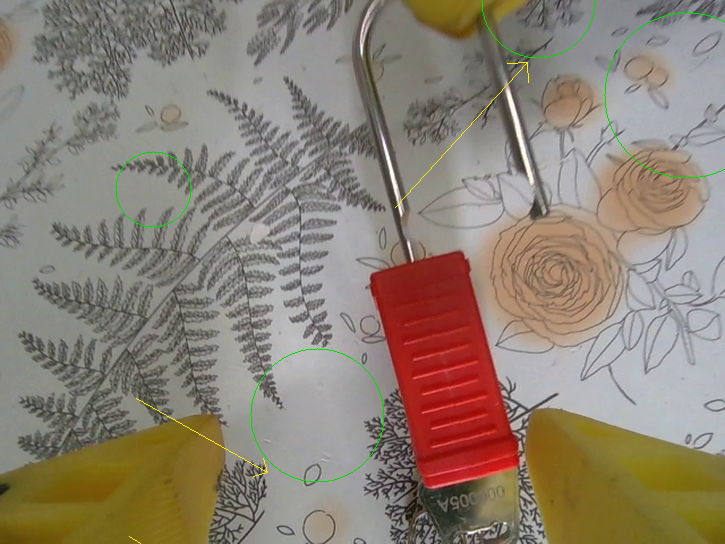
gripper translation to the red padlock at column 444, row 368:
right: 0.7 in, up: 0.2 in, forward: 0.7 in
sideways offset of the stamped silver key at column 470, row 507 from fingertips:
right: 1.0 in
